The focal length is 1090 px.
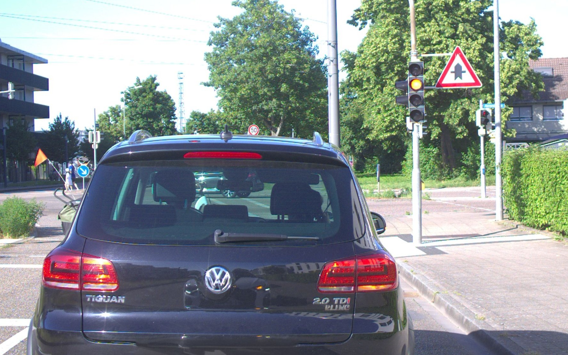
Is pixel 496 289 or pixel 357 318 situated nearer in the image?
pixel 357 318

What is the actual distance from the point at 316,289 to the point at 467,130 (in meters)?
44.9

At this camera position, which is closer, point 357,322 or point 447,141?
point 357,322

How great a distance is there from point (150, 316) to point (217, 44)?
6495 cm

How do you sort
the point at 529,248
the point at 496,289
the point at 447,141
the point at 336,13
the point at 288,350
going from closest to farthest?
the point at 288,350 < the point at 496,289 < the point at 529,248 < the point at 336,13 < the point at 447,141

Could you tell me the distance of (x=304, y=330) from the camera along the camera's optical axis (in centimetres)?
467

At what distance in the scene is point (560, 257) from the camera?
15.8 metres

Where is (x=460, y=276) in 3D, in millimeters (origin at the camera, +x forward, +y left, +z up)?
(13755, -2223, -1237)

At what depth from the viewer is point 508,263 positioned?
1528cm

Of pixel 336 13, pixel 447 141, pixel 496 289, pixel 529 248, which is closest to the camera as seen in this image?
pixel 496 289

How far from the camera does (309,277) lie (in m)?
4.68

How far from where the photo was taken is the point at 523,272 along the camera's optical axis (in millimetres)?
13793

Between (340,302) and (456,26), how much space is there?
4591 cm

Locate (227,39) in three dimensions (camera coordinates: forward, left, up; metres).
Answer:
(68.56, 3.52, 8.63)

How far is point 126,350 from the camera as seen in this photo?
4.65 metres

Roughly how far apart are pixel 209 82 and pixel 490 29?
2387 cm

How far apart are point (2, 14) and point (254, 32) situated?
1921 inches

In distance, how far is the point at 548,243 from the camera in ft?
61.3

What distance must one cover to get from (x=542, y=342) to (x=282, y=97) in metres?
61.2

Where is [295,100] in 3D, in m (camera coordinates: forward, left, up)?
(67.58, -0.73, 4.71)

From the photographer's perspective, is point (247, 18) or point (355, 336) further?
point (247, 18)

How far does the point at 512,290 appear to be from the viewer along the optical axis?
1218cm

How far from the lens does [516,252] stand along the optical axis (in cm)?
1716
